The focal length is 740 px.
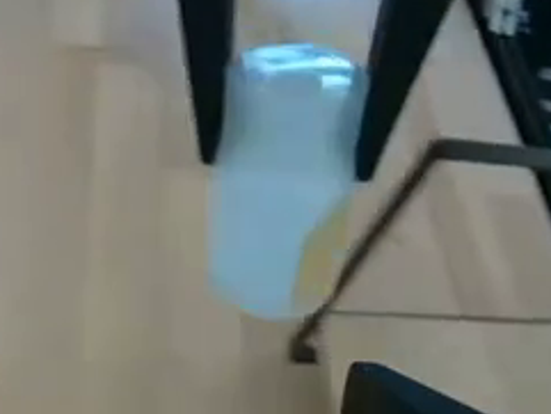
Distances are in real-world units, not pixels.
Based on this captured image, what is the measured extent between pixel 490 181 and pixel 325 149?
443mm

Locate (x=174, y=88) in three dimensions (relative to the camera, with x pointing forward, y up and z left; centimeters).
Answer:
(56.0, 8.9, 7.7)

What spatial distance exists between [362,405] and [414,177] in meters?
0.230

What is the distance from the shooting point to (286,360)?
44.3 centimetres

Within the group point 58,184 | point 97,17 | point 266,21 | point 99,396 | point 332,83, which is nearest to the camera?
point 332,83

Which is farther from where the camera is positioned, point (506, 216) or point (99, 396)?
point (506, 216)

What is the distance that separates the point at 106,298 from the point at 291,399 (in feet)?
0.398

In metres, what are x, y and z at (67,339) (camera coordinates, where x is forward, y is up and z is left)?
(0.404, -0.075, 0.117)

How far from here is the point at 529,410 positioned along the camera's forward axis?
41.6 centimetres

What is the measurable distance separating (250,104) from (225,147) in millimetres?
12

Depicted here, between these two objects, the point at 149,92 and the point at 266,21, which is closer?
the point at 149,92

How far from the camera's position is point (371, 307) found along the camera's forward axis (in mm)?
486

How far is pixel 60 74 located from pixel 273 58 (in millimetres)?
396

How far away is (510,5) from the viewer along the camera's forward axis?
2.354 feet

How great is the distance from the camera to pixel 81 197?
1.542ft

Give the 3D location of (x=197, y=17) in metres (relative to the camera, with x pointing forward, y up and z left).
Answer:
(0.171, 0.043, 0.018)

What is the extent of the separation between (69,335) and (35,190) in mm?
107

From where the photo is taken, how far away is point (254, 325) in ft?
1.480

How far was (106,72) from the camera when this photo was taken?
0.550 m

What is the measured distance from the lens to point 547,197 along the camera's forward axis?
606 millimetres

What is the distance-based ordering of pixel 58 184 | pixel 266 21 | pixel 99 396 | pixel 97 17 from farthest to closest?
pixel 266 21 > pixel 97 17 > pixel 58 184 > pixel 99 396

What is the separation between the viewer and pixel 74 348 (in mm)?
402

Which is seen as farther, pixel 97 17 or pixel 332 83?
pixel 97 17
